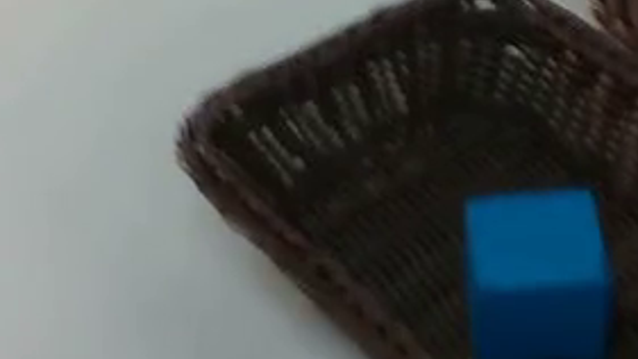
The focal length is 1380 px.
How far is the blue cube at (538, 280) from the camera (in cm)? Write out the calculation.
True size ≈ 5.2 cm
Endpoints: (469, 285), (609, 275)
Size in the image = sqrt((609 - 469)^2 + (285 - 275)^2) = 140 px
Distance = focal length * true size / size in the image = 1380 * 5.2 / 140 = 51.3 cm
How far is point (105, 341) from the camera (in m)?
0.583
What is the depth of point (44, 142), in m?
0.679
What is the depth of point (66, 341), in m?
0.584
